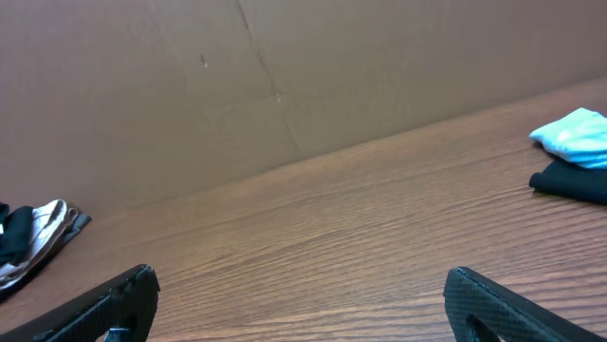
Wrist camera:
from the fingertips, is the black garment near [574, 181] under 0.17 metres away
True or false? Answer: False
